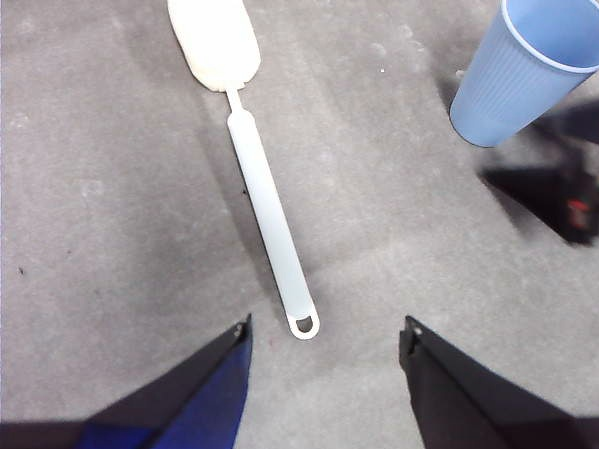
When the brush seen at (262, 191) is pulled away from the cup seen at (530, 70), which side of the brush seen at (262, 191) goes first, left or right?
Left
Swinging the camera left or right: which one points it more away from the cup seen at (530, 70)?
Left
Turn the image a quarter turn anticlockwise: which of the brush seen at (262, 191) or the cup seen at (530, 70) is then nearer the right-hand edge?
The brush
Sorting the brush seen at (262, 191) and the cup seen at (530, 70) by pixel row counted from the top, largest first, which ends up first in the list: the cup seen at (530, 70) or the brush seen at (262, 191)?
The brush
